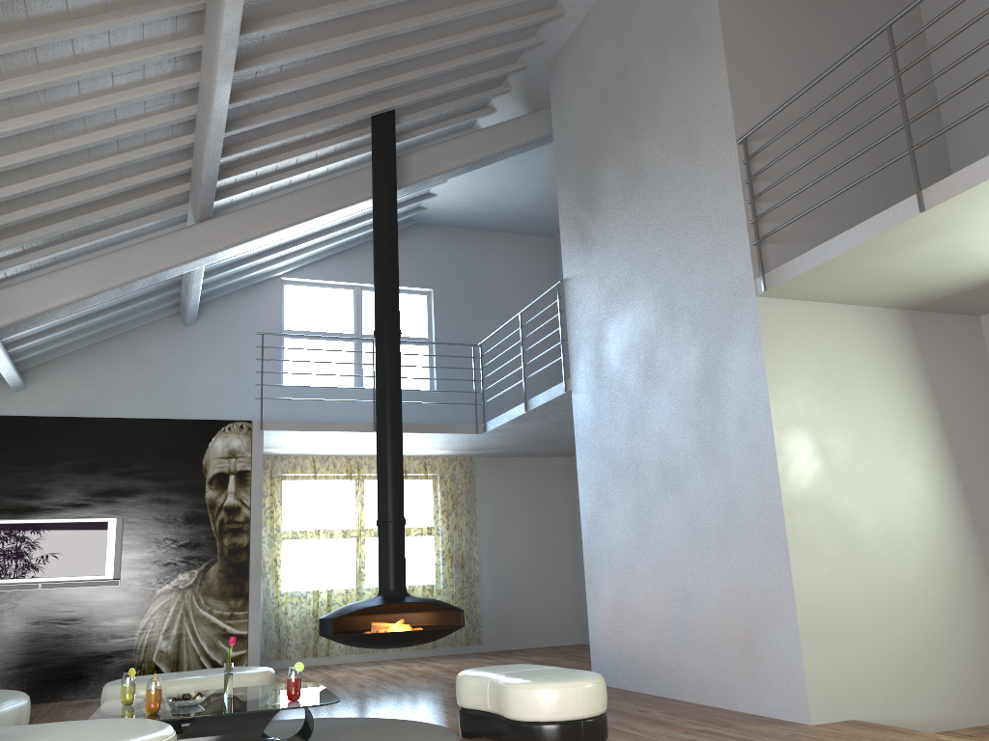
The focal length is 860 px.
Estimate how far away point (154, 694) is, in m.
4.19
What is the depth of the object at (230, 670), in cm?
475.7
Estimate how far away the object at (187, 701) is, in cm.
448.4
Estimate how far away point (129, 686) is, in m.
4.59
